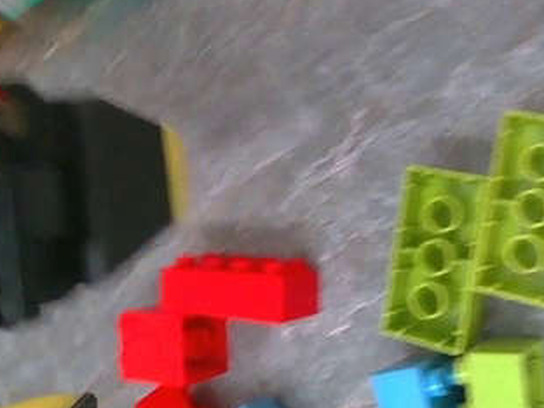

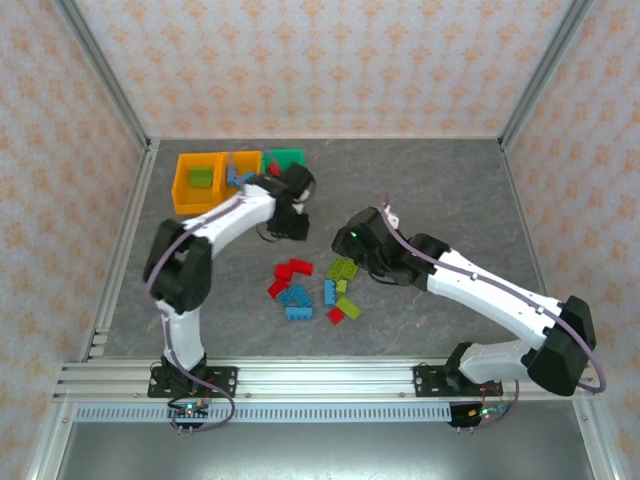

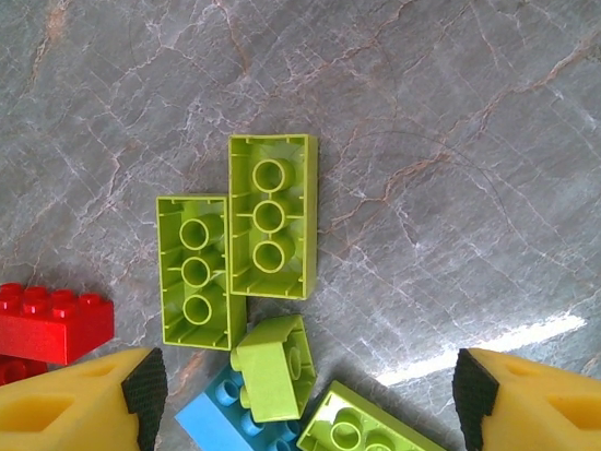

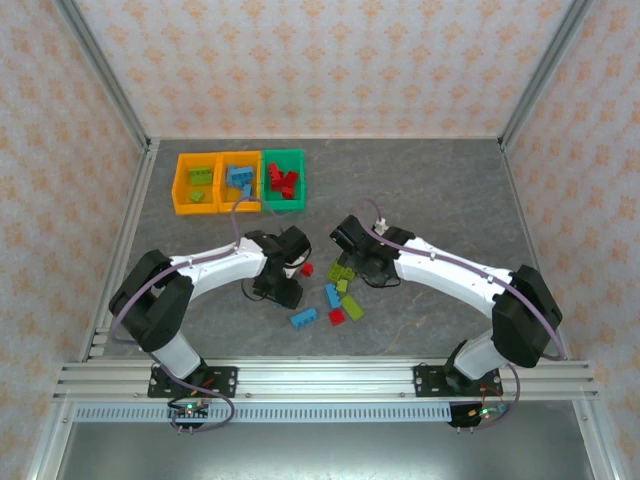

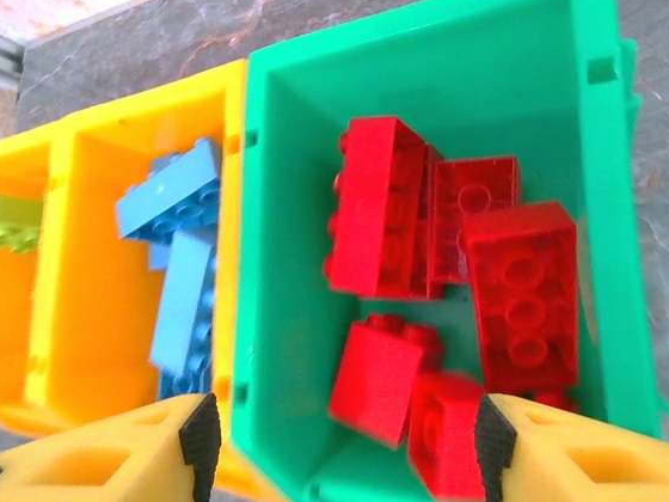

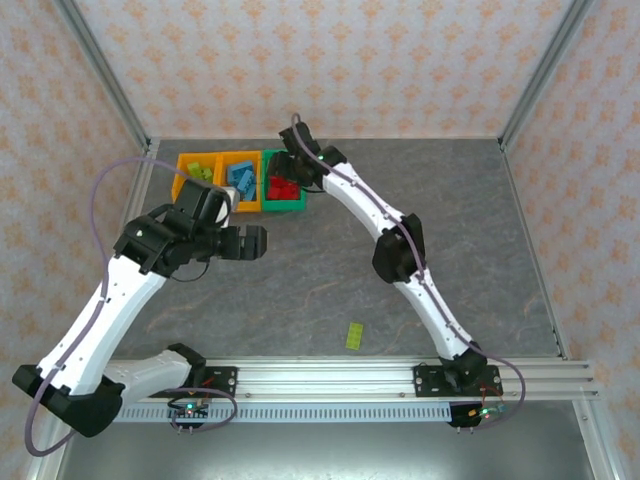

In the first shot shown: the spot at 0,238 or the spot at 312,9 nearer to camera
spot at 0,238
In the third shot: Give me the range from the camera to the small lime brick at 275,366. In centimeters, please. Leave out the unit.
16.5
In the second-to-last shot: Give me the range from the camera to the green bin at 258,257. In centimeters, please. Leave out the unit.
16.1
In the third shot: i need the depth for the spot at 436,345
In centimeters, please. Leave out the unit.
18.1
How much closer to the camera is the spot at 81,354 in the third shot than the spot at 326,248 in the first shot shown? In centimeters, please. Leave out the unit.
9.8
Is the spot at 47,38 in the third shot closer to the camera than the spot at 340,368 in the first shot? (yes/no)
yes
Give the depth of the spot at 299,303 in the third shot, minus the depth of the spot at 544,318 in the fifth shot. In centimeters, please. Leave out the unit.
4.4
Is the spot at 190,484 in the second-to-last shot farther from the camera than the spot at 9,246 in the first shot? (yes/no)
no
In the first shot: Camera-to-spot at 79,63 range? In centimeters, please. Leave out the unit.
38.7
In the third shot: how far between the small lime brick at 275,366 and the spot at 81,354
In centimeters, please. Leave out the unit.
9.7
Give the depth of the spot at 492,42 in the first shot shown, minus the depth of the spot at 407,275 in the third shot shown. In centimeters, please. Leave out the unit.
7.5
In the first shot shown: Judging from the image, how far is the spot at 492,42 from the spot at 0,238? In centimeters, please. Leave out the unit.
18.5
